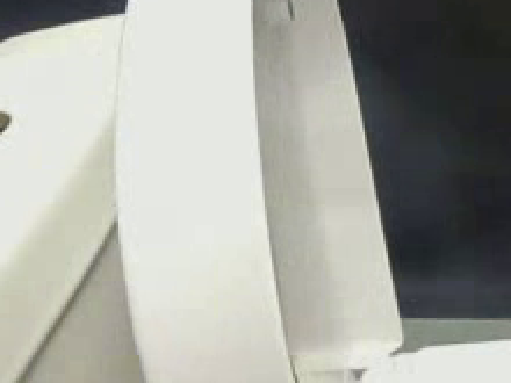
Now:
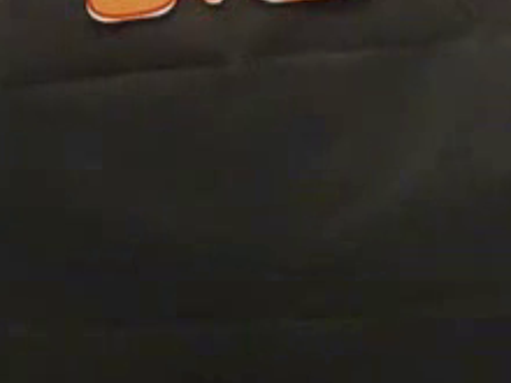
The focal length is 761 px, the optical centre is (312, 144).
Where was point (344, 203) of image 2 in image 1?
out of view
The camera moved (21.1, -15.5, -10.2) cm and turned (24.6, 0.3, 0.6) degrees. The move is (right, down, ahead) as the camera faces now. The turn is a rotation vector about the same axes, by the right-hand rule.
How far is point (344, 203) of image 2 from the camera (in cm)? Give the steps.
Match in image 1: out of view, so can't triangulate
Estimated depth ≈ 103.8 cm
